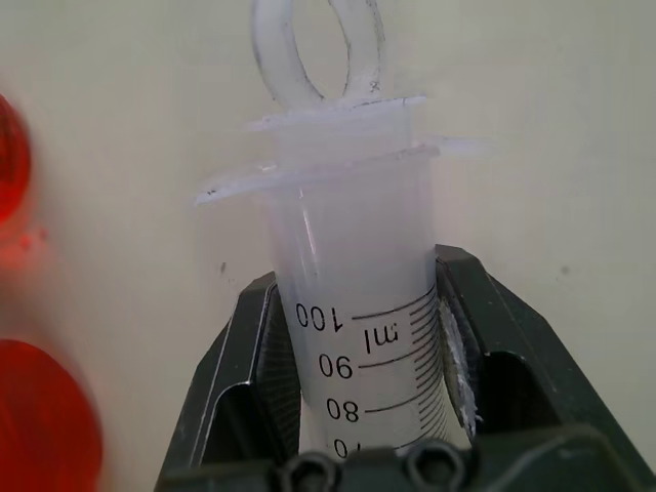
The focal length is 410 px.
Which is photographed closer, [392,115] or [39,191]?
[392,115]

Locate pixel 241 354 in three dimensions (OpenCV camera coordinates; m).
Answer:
(-0.013, 0.018, 0.067)

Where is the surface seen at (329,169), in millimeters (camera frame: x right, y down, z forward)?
(1, -13, 70)

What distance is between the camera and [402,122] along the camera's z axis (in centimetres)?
7.2

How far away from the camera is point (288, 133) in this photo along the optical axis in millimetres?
70

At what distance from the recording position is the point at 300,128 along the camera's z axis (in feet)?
0.229

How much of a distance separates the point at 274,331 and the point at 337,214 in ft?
0.079

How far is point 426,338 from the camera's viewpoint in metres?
0.080

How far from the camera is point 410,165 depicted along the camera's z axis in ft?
0.239

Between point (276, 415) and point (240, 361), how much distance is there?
0.011 m

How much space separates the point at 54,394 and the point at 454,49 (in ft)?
0.512

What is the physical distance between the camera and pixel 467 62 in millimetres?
91

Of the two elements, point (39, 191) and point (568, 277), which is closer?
point (568, 277)

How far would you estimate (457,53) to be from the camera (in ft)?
0.298

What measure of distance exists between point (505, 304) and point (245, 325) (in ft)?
0.146

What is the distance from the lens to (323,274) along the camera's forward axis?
0.243 ft

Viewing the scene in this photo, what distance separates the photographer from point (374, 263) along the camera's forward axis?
7.3 cm

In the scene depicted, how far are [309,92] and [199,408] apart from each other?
0.056 m

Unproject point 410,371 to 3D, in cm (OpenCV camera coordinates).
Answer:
(1.7, 2.5, 7.9)

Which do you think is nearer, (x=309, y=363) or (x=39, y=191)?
(x=309, y=363)

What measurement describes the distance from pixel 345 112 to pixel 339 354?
0.044 m
